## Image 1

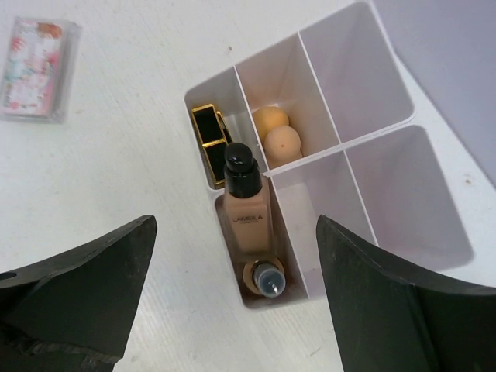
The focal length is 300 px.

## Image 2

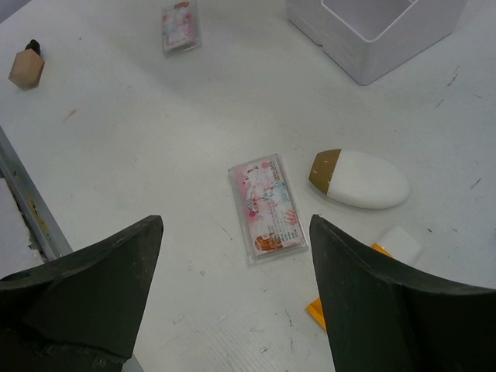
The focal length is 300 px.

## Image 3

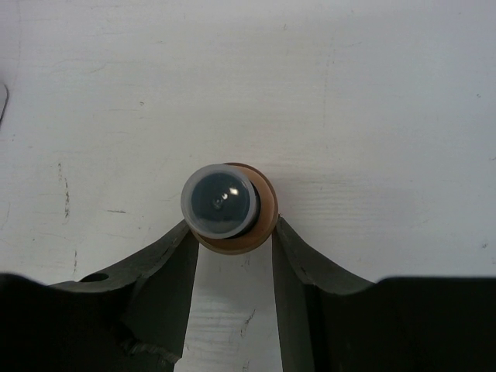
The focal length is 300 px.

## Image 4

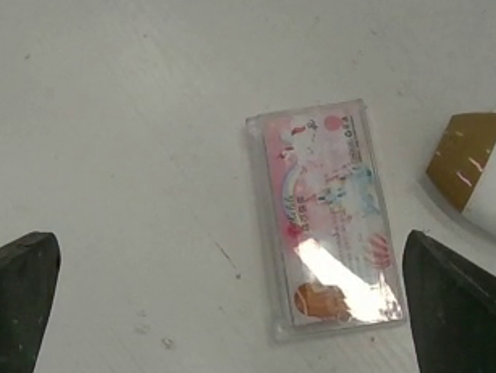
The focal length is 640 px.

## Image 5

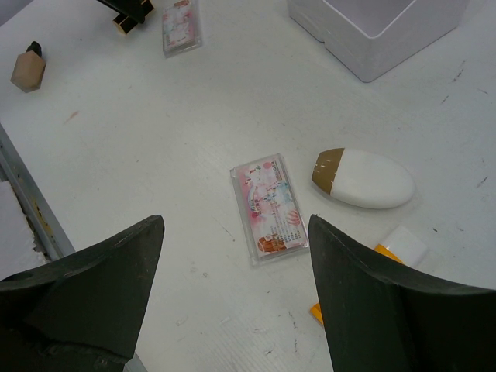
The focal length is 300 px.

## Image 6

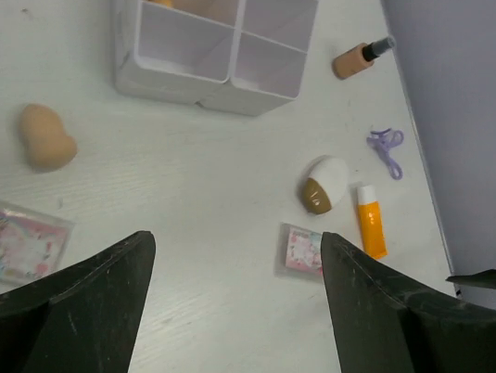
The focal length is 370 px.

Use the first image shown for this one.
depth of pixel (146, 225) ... 0.138 m
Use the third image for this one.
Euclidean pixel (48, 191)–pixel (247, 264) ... 0.128 m
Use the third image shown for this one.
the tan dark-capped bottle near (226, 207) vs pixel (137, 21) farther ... pixel (137, 21)
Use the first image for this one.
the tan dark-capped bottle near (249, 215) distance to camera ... 0.210 m
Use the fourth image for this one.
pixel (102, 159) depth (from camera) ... 0.352 m
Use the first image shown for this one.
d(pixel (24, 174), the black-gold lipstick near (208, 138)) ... 0.200 m
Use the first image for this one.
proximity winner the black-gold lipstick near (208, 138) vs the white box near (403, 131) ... the white box
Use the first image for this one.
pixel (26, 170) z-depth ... 0.311 m
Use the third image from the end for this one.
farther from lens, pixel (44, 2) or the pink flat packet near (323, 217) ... pixel (44, 2)
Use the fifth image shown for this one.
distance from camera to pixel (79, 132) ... 0.471 m
